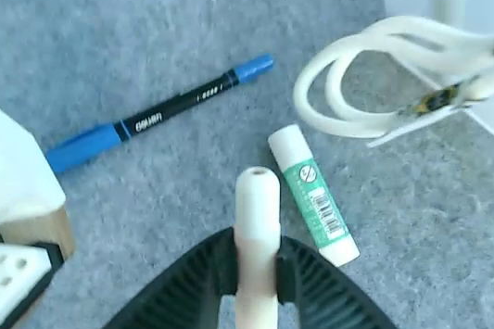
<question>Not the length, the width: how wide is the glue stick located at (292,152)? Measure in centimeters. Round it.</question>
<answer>Just about 2 cm.</answer>
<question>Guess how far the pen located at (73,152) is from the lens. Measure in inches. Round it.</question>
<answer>Approximately 9 in.</answer>
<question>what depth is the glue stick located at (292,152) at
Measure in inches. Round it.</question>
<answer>That's 9 in.</answer>
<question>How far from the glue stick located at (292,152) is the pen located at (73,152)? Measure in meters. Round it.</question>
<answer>My estimate is 0.11 m.</answer>
